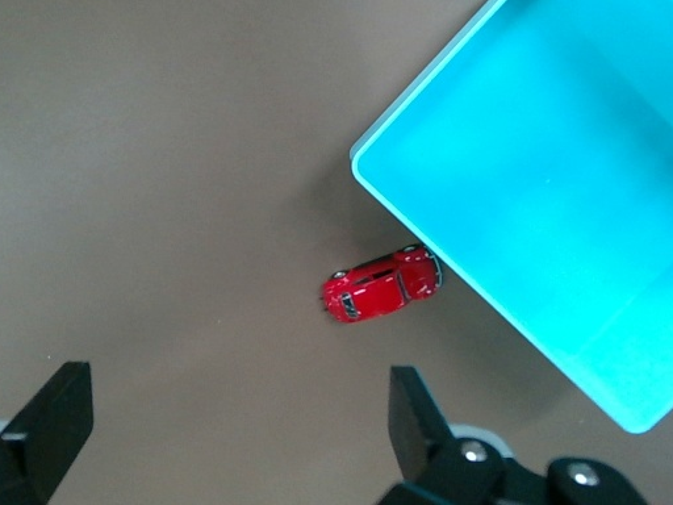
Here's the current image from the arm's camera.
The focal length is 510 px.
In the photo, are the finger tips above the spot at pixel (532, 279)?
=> No
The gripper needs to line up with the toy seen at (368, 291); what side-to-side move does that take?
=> Right 9.2cm
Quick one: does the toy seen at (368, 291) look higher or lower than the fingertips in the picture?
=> Higher
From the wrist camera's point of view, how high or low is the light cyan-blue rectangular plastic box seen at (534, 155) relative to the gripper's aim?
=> Up 5.7cm
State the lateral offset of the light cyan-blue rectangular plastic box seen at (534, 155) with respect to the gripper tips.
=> Right 24.6cm
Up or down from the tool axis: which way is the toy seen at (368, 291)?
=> Down
